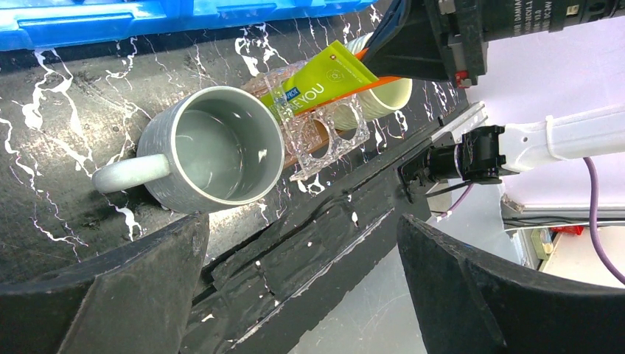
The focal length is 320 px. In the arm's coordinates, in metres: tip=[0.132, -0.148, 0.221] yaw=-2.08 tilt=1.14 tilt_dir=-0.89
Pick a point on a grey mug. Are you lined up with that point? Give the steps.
Grey mug: at (207, 164)
Where the gripper would land if lowered vertically: (168, 219)
Error right in the image ≈ 0.024 m
Error up in the image ≈ 0.053 m
Image right, in the arm's axes = (cos(yaw), sin(yaw)) = (cos(-2.08), sin(-2.08)) = (-0.487, -0.873)
Image up, in the arm's axes = (-sin(yaw), cos(yaw)) = (0.873, -0.487)
Move = error right * image right + error up * image up = 0.024 * (-0.487, -0.873) + 0.053 * (0.873, -0.487) = (0.035, -0.047) m
Target = tip + move = (0.132, -0.148) + (0.035, -0.047) = (0.167, -0.195) m
Length of the move = sqrt(0.035^2 + (-0.047)^2) = 0.059 m
Lined up (within 0.02 m)? 0.059 >= 0.02, so no
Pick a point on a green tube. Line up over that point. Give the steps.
Green tube: at (334, 74)
Where the gripper would land if lowered vertically: (168, 219)
Error right in the image ≈ 0.069 m
Error up in the image ≈ 0.110 m
Image right, in the arm's axes = (cos(yaw), sin(yaw)) = (cos(-2.08), sin(-2.08)) = (-0.487, -0.873)
Image up, in the arm's axes = (-sin(yaw), cos(yaw)) = (0.873, -0.487)
Move = error right * image right + error up * image up = 0.069 * (-0.487, -0.873) + 0.110 * (0.873, -0.487) = (0.062, -0.114) m
Target = tip + move = (0.132, -0.148) + (0.062, -0.114) = (0.194, -0.262) m
Length of the move = sqrt(0.062^2 + (-0.114)^2) = 0.130 m
Lined up before moving (within 0.02 m)? 0.130 >= 0.02, so no
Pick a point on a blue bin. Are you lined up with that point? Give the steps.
Blue bin: at (42, 23)
Where the gripper would land if lowered vertically: (168, 219)
Error right in the image ≈ -0.107 m
Error up in the image ≈ 0.134 m
Image right, in the arm's axes = (cos(yaw), sin(yaw)) = (cos(-2.08), sin(-2.08)) = (-0.487, -0.873)
Image up, in the arm's axes = (-sin(yaw), cos(yaw)) = (0.873, -0.487)
Move = error right * image right + error up * image up = -0.107 * (-0.487, -0.873) + 0.134 * (0.873, -0.487) = (0.169, 0.028) m
Target = tip + move = (0.132, -0.148) + (0.169, 0.028) = (0.301, -0.120) m
Length of the move = sqrt(0.169^2 + 0.028^2) = 0.171 m
Lined up (within 0.02 m)? 0.171 >= 0.02, so no
